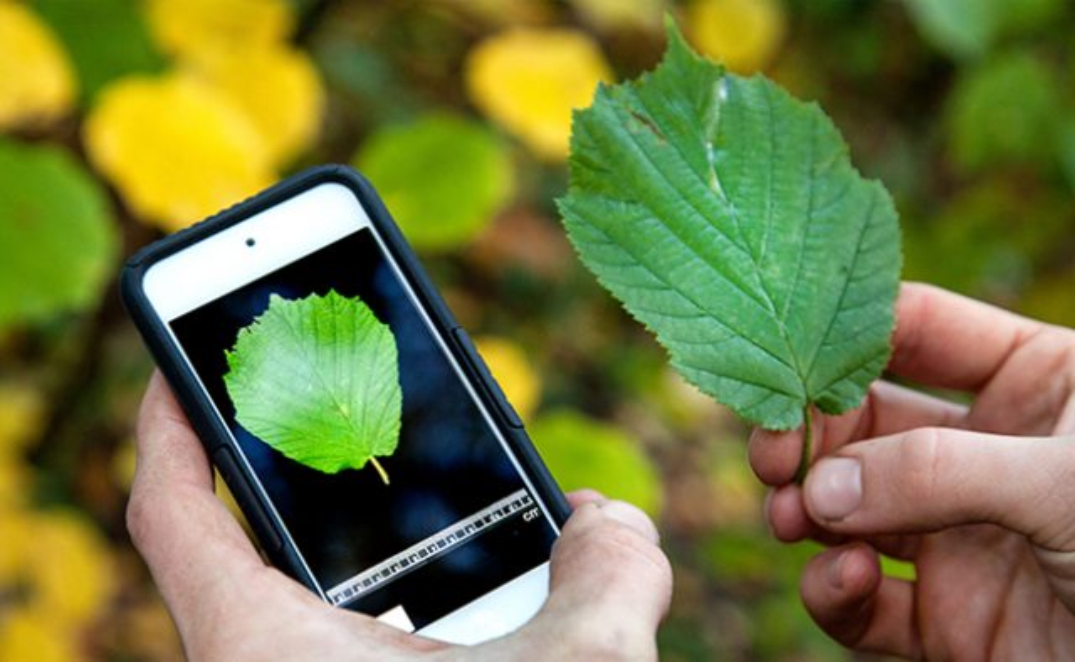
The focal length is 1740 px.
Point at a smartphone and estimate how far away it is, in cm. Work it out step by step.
Pixel: (440, 409)
Edge pixels: (209, 220), (514, 627)
Size in pixels = sqrt((514 - 209)**2 + (627 - 220)**2) = 509 px
Real size ~ 10.9 cm
Distance from the camera = focal length * real size / size in pixels = 1740 * 10.9 / 509 = 37.3 cm
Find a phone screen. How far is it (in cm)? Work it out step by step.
Pixel: (429, 467)
Edge pixels: (264, 276), (479, 595)
Size in pixels = sqrt((479 - 264)**2 + (595 - 276)**2) = 385 px
Real size ~ 8.2 cm
Distance from the camera = focal length * real size / size in pixels = 1740 * 8.2 / 385 = 37.1 cm
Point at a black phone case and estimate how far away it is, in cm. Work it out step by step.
Pixel: (204, 407)
Edge pixels: (123, 269), (570, 508)
Size in pixels = sqrt((570 - 123)**2 + (508 - 269)**2) = 507 px
Real size ~ 11.0 cm
Distance from the camera = focal length * real size / size in pixels = 1740 * 11.0 / 507 = 37.8 cm
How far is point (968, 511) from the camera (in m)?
0.365
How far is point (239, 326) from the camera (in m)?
0.377
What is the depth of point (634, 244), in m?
0.369
